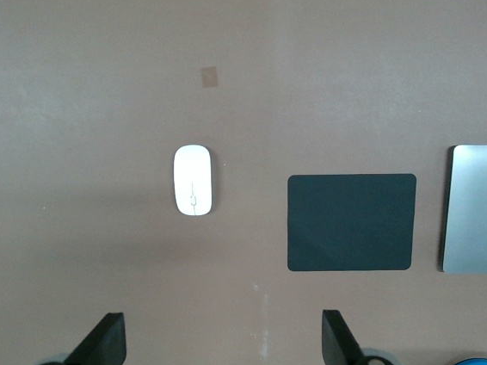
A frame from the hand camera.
depth of the white mouse ... 52.3 cm
the white mouse aperture needed ... 5.9 cm
the white mouse maximum length ... 11.2 cm
